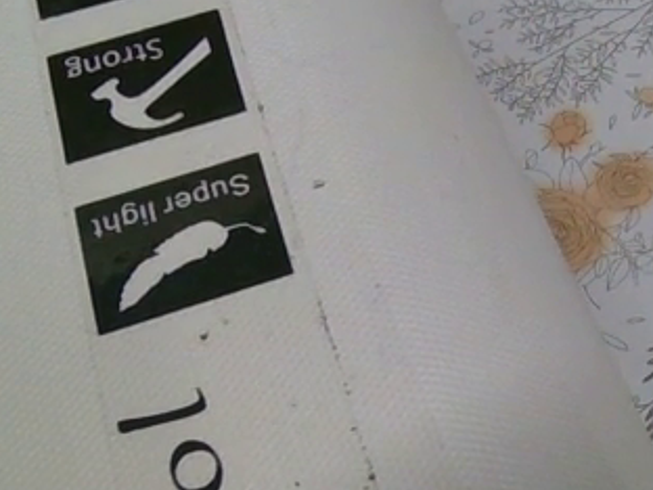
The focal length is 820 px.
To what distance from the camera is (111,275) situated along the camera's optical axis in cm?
11.8

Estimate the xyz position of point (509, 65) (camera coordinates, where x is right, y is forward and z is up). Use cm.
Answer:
(9.1, 40.1, 8.9)

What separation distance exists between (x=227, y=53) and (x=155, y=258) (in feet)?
0.128

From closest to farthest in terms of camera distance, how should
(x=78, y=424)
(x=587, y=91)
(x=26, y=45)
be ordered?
(x=78, y=424), (x=26, y=45), (x=587, y=91)

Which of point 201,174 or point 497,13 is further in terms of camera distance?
point 497,13

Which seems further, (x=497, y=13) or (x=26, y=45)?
(x=497, y=13)

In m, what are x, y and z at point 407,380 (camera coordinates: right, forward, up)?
(0.010, 0.104, -0.017)

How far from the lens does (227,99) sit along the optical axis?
0.435 ft

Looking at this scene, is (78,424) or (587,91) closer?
(78,424)

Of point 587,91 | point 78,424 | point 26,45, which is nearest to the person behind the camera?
point 78,424

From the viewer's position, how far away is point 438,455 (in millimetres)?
101

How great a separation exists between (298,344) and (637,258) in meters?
0.267

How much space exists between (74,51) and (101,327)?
52 millimetres

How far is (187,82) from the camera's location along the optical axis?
0.136 metres

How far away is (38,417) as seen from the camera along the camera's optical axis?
4.25 inches

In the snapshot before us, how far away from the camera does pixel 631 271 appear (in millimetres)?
335

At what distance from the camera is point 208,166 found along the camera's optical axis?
126mm

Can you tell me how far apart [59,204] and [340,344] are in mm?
48

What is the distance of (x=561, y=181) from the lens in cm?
36.3

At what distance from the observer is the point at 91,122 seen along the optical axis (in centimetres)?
13.4

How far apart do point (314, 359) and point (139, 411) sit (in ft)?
0.075

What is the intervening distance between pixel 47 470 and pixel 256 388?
27 millimetres

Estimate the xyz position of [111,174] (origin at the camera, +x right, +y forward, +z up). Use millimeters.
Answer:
(-31, 128, 10)
